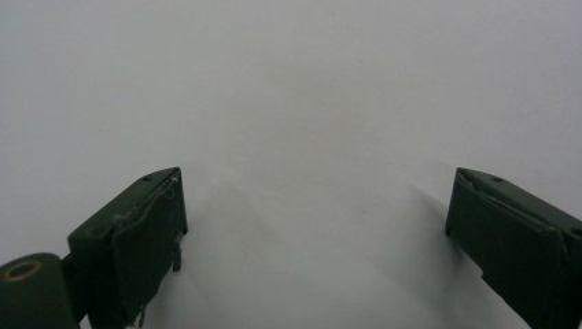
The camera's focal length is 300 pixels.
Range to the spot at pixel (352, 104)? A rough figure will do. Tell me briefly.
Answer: Maybe 0.13 meters.
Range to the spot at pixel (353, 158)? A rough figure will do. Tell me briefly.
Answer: Maybe 0.12 meters.
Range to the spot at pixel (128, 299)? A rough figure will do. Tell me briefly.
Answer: Maybe 0.06 meters.
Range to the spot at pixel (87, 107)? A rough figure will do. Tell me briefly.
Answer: Maybe 0.13 meters.
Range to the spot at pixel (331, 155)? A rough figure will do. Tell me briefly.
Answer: Maybe 0.12 meters.
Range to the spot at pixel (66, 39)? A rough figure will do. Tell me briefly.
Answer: Maybe 0.15 meters.
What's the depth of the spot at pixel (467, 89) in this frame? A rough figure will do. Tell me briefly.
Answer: Around 0.13 meters.
